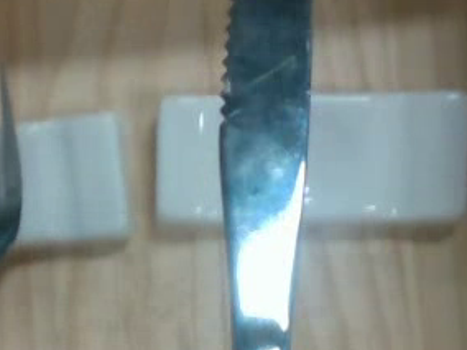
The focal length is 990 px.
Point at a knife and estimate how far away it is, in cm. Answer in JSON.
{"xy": [267, 151], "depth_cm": 17.5}
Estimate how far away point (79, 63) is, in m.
0.38
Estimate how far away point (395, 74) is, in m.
0.37
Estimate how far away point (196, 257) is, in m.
0.37
